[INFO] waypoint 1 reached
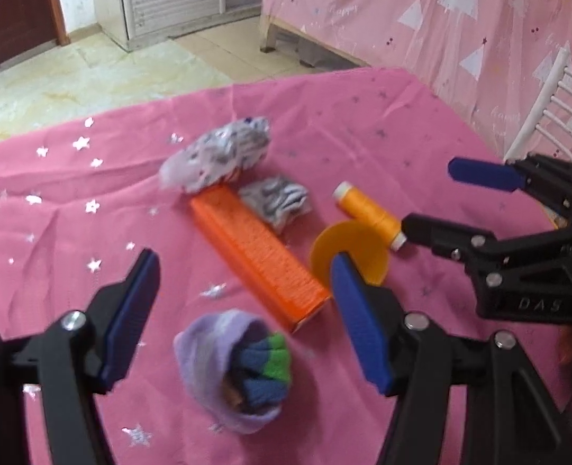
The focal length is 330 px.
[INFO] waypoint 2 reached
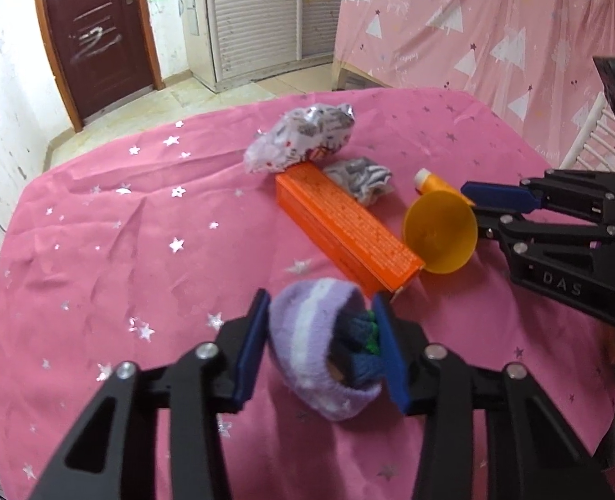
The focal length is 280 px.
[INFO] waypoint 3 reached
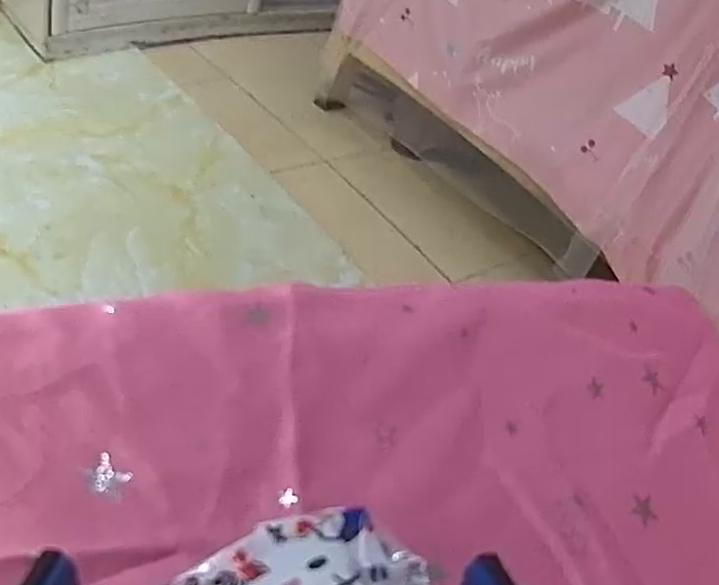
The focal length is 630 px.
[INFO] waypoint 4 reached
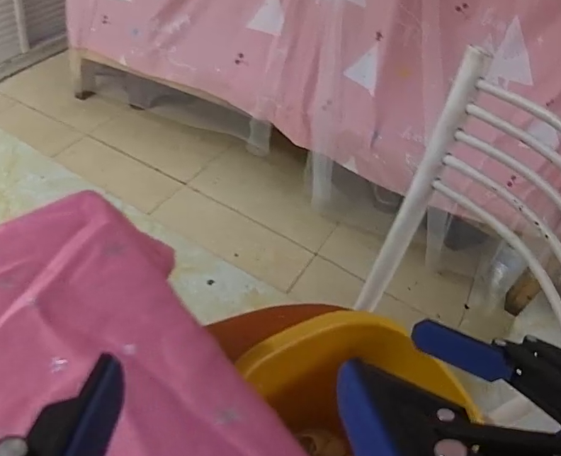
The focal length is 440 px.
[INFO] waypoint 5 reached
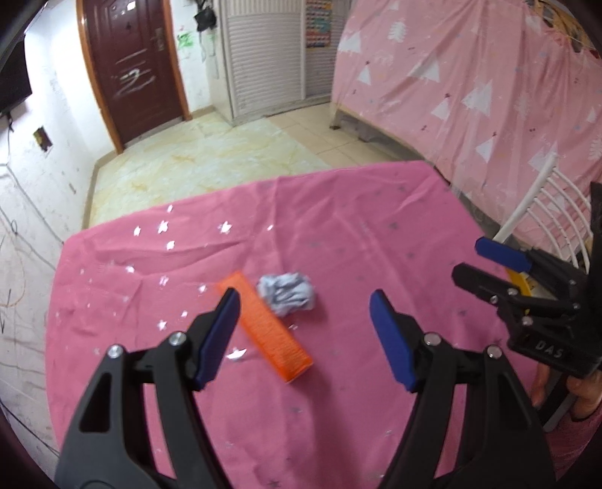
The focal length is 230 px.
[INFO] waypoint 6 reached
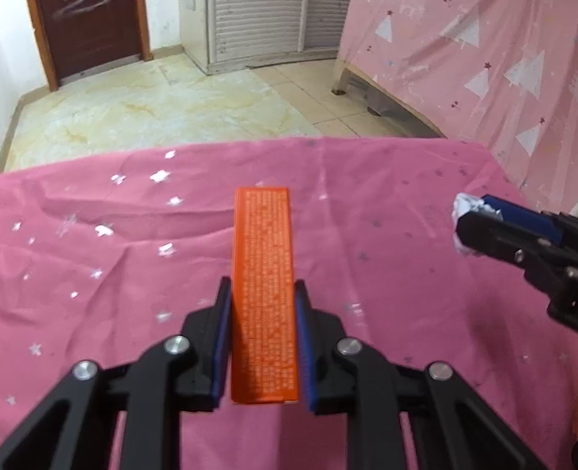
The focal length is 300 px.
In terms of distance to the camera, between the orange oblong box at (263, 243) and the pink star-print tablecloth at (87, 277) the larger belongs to the pink star-print tablecloth.
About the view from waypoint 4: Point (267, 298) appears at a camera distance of 1205 mm.
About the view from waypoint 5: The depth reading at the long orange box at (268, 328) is 151 mm.
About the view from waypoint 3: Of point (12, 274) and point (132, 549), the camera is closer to point (132, 549).
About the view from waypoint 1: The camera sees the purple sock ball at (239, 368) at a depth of 124 mm.
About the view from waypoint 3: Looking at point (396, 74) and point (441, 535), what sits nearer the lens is point (441, 535).
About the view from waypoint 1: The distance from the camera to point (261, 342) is 134 mm.
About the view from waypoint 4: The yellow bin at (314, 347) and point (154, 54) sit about 1369 mm from each other.
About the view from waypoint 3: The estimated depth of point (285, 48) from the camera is 2193 mm.
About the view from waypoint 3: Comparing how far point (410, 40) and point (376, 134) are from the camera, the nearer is point (410, 40).
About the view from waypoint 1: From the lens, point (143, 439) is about 125 mm away.
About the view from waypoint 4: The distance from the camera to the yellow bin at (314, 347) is 399 mm.
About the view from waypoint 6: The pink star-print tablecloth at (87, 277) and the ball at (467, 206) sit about 231 mm from each other.
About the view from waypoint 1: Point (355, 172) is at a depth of 244 mm.
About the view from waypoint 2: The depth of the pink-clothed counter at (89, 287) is 136 mm.
